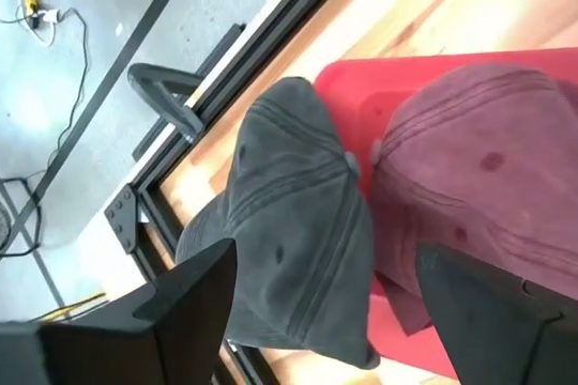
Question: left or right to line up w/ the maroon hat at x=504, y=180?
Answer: right

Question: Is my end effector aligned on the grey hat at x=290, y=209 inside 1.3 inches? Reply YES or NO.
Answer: YES

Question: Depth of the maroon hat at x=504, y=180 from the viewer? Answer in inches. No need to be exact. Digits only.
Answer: 7

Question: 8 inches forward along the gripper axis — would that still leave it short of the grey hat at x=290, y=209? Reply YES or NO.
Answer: NO

